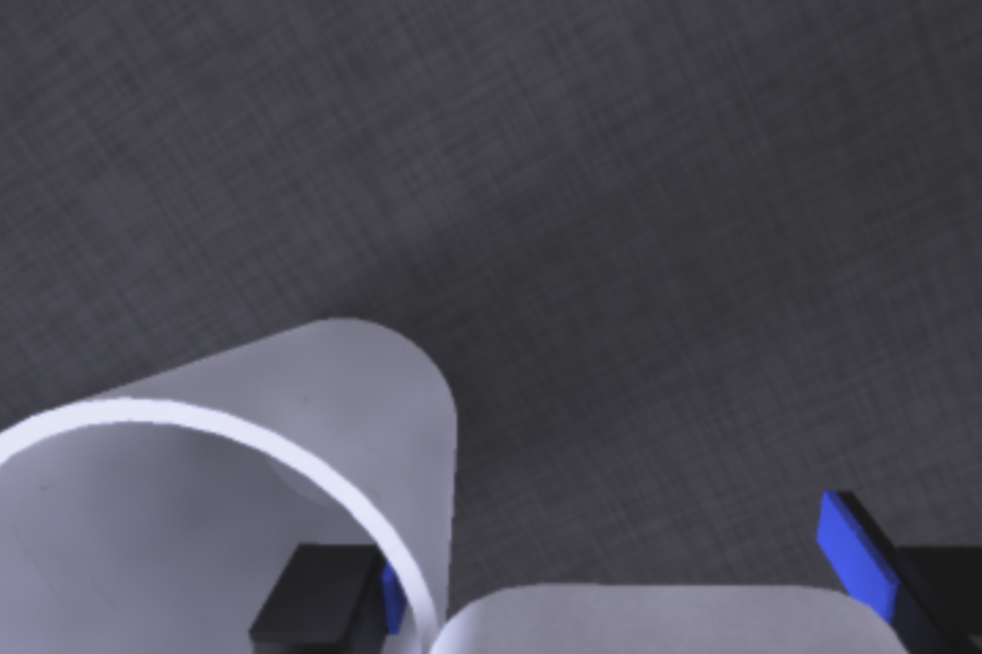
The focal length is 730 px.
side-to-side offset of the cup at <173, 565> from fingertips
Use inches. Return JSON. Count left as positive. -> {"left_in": 3.5}
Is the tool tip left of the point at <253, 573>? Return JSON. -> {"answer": false}
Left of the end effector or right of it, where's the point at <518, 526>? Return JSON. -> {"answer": "left"}
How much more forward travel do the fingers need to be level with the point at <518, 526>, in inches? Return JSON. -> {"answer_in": 1.4}
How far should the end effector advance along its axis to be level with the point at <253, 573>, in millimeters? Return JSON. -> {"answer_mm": 6}
